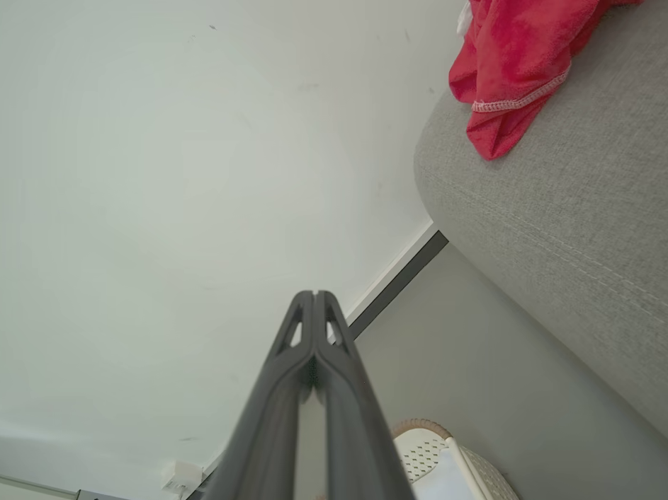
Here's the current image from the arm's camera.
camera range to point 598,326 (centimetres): 20.1
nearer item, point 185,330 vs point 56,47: point 56,47
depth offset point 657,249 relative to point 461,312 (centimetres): -49.3
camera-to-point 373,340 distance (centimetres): 80.9
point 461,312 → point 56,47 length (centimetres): 79.1
